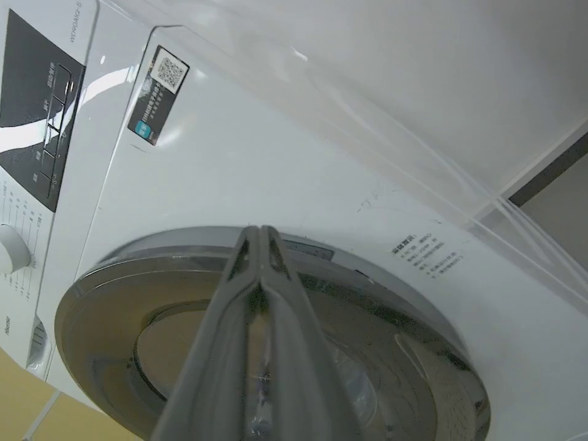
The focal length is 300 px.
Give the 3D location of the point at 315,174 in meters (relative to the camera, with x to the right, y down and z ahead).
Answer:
(0.015, -0.033, 0.221)

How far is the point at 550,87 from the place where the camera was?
636 mm

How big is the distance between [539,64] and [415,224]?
61.4 cm

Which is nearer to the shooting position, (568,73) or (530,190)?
(568,73)

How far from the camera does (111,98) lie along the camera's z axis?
213mm

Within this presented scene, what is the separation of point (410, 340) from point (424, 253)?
0.069 metres

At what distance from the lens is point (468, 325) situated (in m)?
0.290

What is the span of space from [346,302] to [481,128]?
0.630 metres

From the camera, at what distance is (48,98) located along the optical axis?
0.728 ft

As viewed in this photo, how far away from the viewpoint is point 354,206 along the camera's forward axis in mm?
232

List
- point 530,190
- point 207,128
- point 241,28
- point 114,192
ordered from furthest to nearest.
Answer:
point 530,190, point 241,28, point 114,192, point 207,128

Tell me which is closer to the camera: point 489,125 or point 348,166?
point 348,166

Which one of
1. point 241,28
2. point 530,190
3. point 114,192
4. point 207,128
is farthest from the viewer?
point 530,190

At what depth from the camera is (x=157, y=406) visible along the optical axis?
426 millimetres

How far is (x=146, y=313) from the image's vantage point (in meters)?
0.305

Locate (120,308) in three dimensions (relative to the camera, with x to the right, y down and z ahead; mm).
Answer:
(-182, 93, 296)

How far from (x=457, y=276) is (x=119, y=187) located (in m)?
0.296

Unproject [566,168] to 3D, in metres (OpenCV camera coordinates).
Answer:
(0.598, -0.114, 0.721)

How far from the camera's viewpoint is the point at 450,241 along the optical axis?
242mm

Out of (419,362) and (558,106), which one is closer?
(419,362)

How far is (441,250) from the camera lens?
247 mm

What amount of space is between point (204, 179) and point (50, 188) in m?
0.175

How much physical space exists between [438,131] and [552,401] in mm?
523
